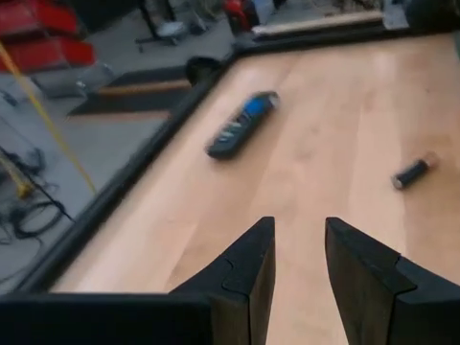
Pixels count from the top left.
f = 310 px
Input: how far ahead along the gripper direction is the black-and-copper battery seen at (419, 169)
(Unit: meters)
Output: Roughly 0.166m ahead of the tips.
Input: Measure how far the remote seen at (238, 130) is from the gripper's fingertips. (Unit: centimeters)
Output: It's 28.4cm.
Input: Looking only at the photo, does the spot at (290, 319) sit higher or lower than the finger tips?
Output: The spot at (290, 319) is lower in the photo.
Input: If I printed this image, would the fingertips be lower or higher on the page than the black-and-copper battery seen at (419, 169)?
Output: In the image, the fingertips appear lower than the black-and-copper battery seen at (419, 169).
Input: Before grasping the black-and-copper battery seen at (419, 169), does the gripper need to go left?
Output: nope
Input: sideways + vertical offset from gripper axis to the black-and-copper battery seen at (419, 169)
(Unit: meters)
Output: Shift 0.116m to the right and 0.034m down.
